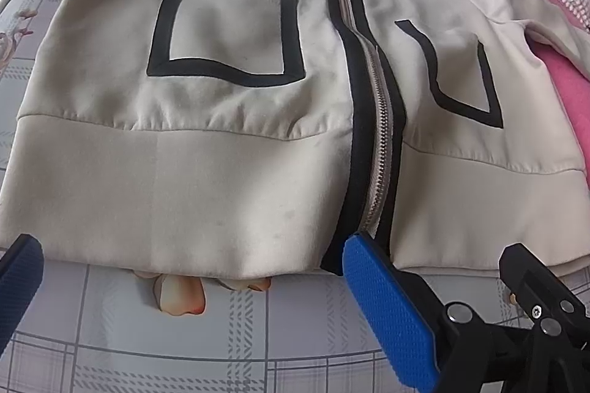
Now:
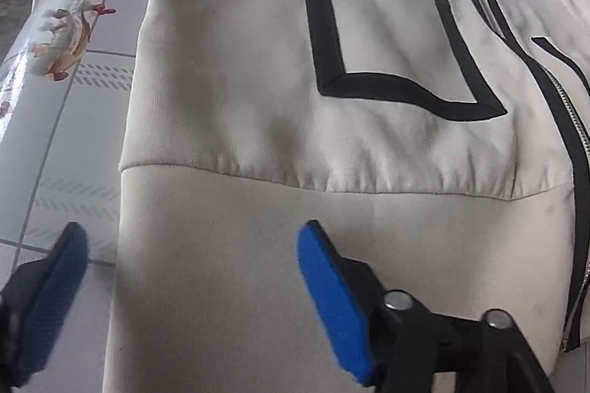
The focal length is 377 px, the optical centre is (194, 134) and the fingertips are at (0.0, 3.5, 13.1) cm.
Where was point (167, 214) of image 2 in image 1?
[32, 140]
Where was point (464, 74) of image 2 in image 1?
[284, 53]
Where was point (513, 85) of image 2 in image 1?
[323, 58]
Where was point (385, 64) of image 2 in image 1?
[199, 52]
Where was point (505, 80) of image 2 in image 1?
[317, 55]
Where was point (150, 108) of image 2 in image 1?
[34, 87]
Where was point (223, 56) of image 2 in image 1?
[89, 56]
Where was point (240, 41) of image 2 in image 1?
[104, 46]
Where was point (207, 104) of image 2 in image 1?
[67, 85]
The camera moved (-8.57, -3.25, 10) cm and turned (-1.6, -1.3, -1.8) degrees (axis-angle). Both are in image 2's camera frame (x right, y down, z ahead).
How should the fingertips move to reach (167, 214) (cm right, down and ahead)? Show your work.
Match in image 1: (32, 140)
Lens distortion: too large to triangulate
Depth ~ 12.0 cm
Right of the camera = (x - centre x) * depth / focal length = (167 - 194) * 12.0 / 377 = -0.9 cm
Down from the camera = (y - centre y) * depth / focal length = (214 - 134) * 12.0 / 377 = 2.5 cm
Offset = (right, down, depth) - fingertips = (-0.9, 2.5, 12.0) - (0.0, 3.5, 13.1) = (-0.9, -1.0, -1.1) cm
Between the fingers? maybe
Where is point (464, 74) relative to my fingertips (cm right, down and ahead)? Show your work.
Match in image 1: (284, 53)
Lens distortion: too large to triangulate
Depth ~ 18.2 cm
Right of the camera ~ 16.2 cm
Down from the camera ~ -3.6 cm
Offset = (right, down, depth) - fingertips = (16.2, -3.6, 18.2) - (0.0, 3.5, 13.1) = (16.2, -7.1, 5.1) cm
Between the fingers? no
